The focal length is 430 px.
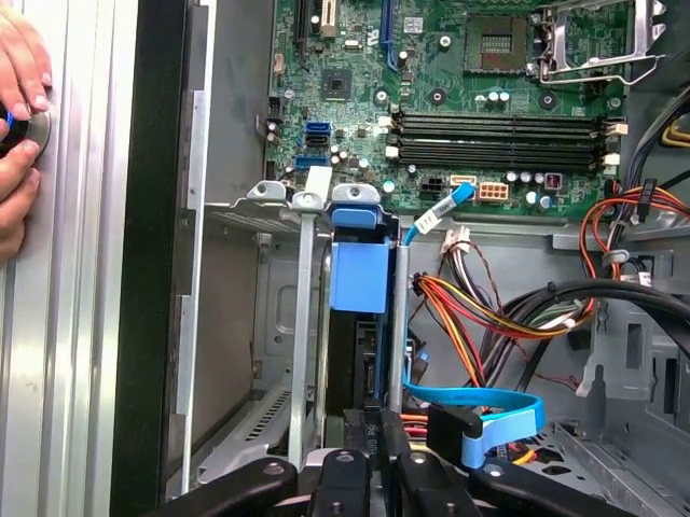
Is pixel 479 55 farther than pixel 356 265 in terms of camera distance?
Yes

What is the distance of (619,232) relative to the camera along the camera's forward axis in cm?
26.8

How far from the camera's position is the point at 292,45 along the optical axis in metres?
0.305

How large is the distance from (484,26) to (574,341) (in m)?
0.230

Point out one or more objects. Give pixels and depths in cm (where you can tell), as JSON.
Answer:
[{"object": "drive cage", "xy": [297, 357], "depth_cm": 16.7}, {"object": "blue ribbon cable", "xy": [488, 419]}, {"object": "disk", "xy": [356, 324], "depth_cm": 16.5}]

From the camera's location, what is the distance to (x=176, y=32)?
0.152m

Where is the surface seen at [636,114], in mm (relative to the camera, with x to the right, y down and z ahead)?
(202, -104, 293)

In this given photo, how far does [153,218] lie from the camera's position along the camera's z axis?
0.499ft

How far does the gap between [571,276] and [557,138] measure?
9.5 cm

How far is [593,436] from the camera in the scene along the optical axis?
292 mm

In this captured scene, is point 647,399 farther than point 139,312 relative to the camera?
Yes

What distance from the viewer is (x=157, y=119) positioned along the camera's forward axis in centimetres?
15.2

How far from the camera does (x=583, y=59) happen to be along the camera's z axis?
28.6 centimetres

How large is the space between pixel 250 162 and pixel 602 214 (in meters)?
0.239

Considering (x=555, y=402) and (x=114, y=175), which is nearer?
(x=555, y=402)

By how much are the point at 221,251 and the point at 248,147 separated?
0.079m

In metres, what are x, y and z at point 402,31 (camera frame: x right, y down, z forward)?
(0.041, -0.164, 0.299)

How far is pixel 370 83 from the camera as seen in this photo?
0.301 meters
